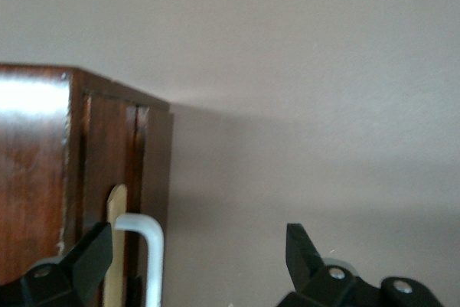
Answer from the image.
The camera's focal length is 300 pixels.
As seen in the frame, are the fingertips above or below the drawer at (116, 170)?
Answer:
below
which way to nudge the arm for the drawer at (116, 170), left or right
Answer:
left
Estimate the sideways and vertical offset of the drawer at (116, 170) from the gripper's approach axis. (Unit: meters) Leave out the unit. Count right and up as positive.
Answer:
(-0.058, 0.029)
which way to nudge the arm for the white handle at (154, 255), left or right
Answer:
left
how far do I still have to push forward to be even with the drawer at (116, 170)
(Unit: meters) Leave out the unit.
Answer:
0.040
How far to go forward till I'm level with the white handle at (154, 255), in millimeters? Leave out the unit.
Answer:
31
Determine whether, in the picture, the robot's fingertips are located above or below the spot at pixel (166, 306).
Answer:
above
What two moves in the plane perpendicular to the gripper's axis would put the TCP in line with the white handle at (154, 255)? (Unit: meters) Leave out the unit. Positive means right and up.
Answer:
(-0.032, -0.027)
